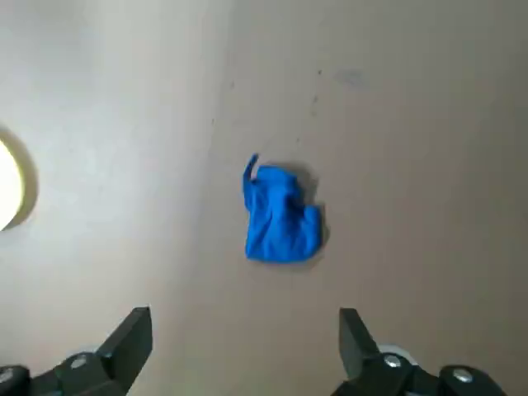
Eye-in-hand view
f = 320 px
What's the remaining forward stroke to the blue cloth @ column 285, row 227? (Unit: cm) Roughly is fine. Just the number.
31
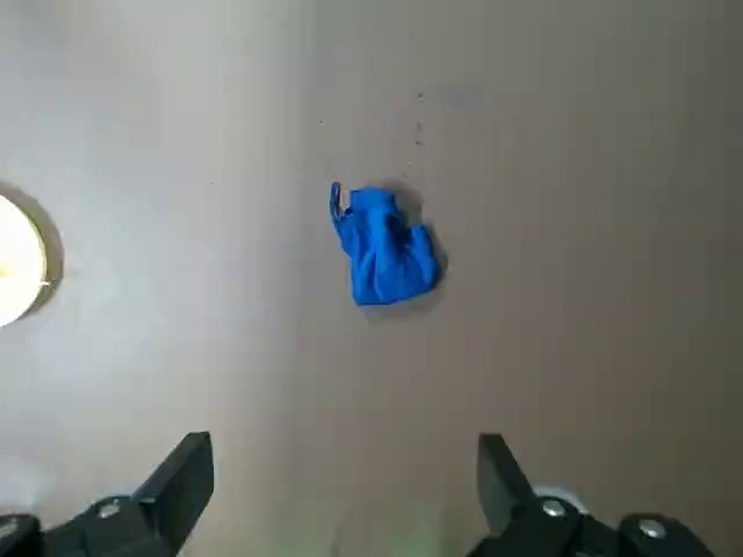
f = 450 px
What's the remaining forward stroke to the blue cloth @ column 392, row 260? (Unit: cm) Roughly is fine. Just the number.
38
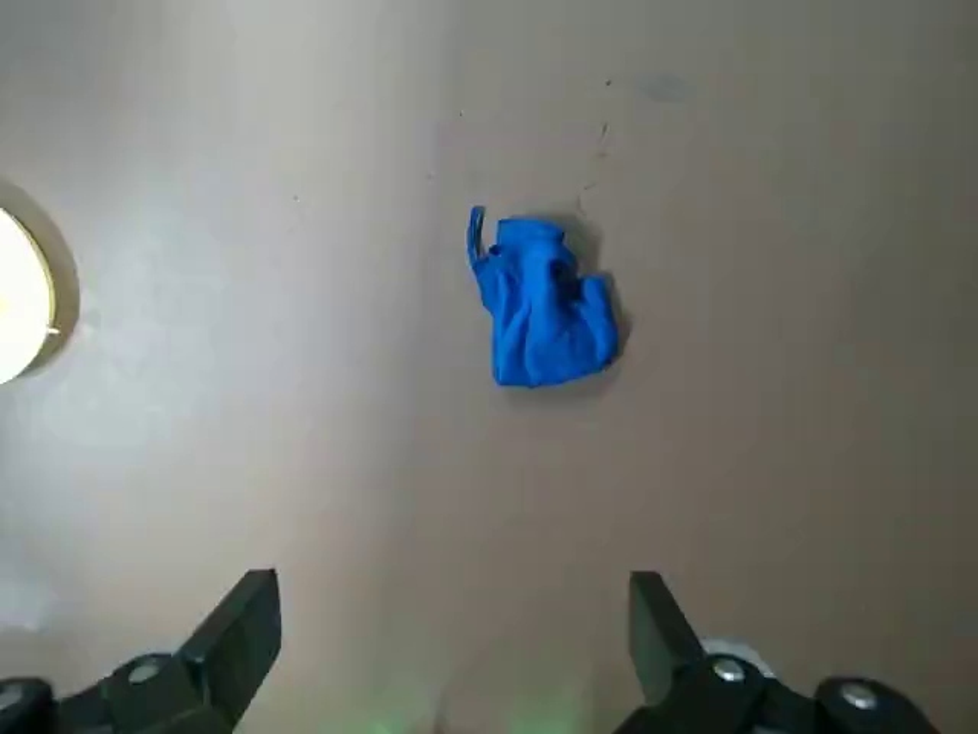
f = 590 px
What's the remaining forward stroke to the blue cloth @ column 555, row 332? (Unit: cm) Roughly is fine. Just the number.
34
